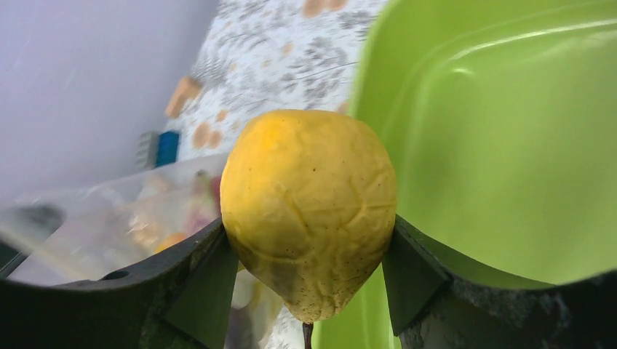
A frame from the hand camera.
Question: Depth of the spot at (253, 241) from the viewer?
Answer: ~10.6cm

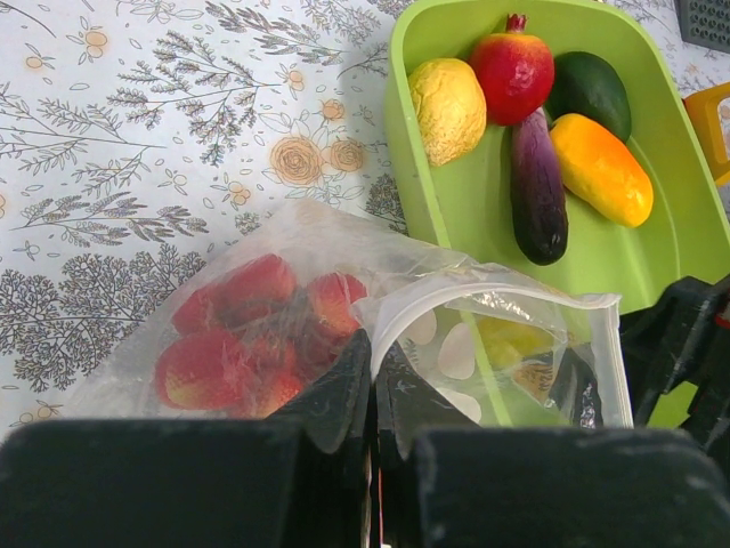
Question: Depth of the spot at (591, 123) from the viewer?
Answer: ~42.2cm

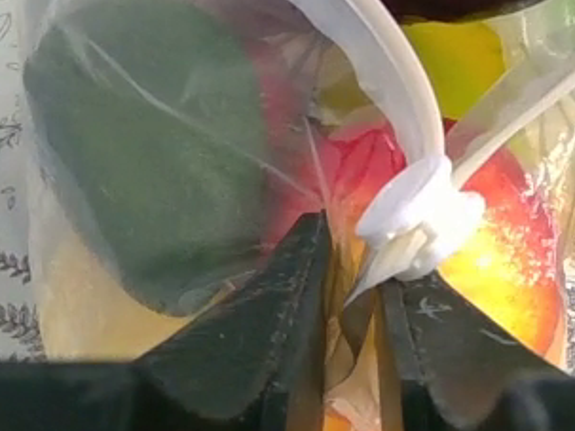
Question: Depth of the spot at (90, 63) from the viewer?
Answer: ~17.8cm

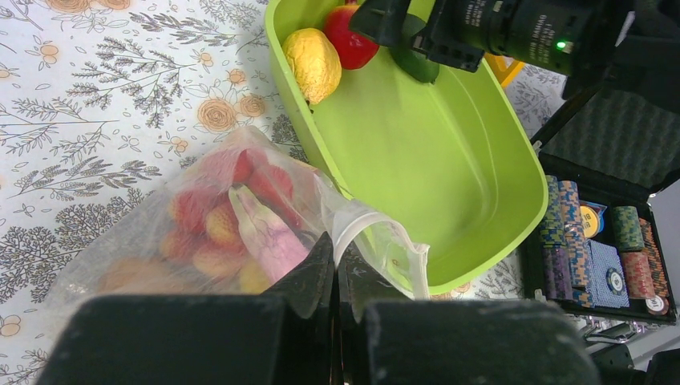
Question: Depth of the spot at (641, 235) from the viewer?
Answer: ~54.6cm

